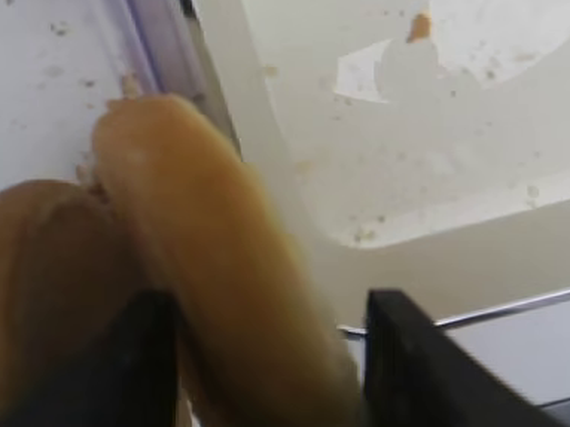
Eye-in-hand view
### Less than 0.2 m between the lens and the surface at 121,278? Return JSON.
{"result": true}

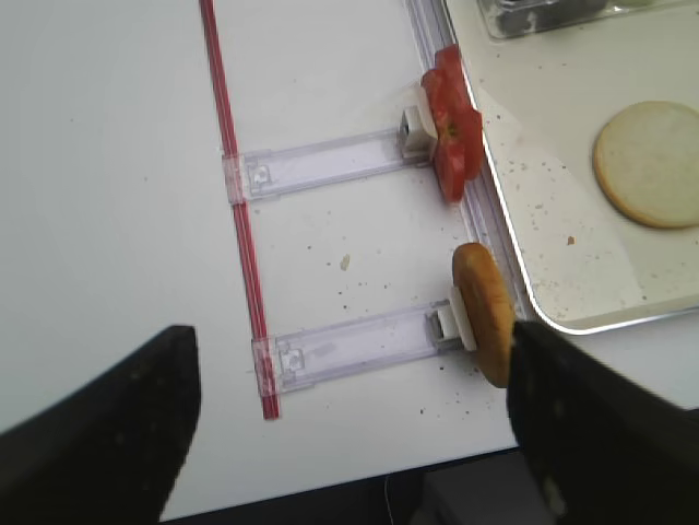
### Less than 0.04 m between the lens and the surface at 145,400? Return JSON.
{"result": false}

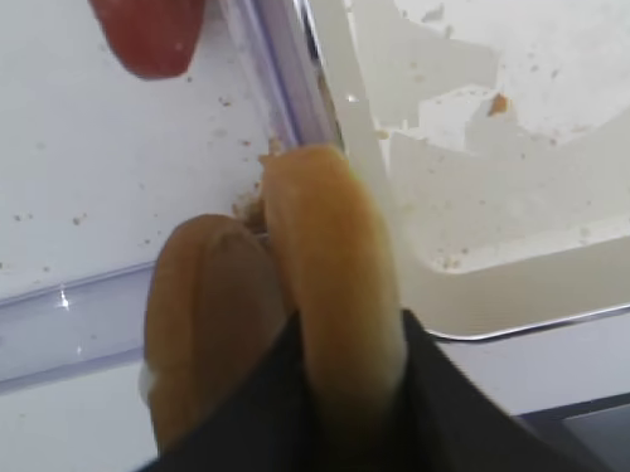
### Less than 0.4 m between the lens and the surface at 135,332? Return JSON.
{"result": true}

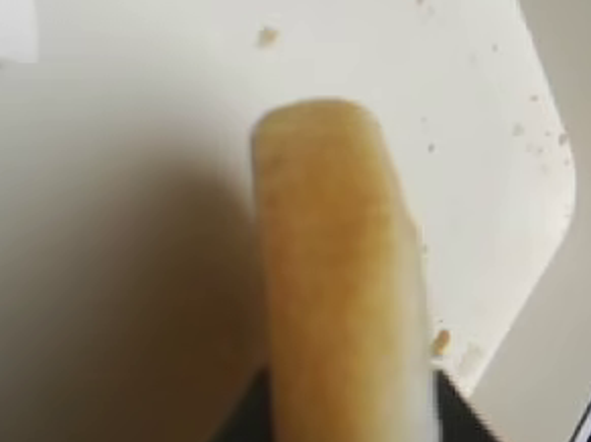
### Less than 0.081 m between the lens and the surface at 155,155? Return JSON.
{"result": false}

